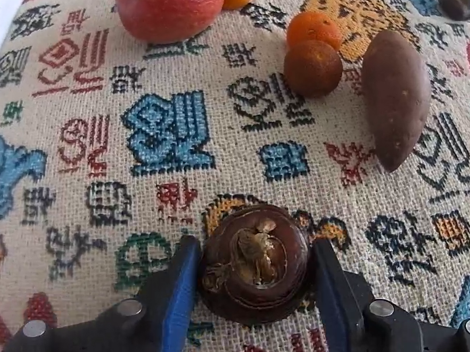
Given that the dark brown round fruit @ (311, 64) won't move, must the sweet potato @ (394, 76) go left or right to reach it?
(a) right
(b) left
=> b
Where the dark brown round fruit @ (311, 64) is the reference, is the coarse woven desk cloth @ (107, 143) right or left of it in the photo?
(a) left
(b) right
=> a
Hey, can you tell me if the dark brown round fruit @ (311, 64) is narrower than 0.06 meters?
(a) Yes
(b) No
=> a
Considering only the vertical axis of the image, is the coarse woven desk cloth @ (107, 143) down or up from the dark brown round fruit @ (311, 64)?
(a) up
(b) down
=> b
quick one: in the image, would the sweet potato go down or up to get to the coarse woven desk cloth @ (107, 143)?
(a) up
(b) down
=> b
